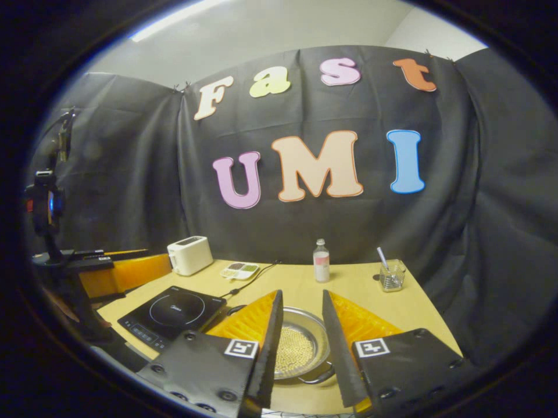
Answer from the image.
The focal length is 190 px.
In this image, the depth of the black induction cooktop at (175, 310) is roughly 0.433 m.
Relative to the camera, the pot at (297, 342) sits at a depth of 0.352 m.
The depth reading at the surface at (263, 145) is 0.846 m.
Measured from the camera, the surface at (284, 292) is 0.621 m away.
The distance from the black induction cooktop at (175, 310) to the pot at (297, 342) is 0.379 m.
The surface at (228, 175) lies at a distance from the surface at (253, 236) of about 0.375 m.
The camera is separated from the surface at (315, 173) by 0.793 m.
